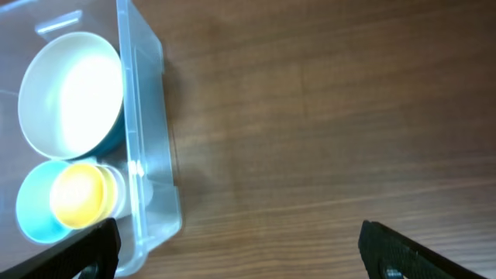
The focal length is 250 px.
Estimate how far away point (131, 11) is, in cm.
34.4
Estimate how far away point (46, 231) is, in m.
0.366
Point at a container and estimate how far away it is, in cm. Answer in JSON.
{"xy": [36, 20], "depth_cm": 38.0}
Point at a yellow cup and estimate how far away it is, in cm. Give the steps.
Location: (83, 193)
Edges: (51, 210), (114, 178)
Apparent span = sqrt((114 - 51)^2 + (210 - 178)^2) = 71 px
Real span: about 8.3 cm
Depth = focal length * real span / apparent span = 250 * 8.3 / 71 = 29.2 cm
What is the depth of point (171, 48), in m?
0.453
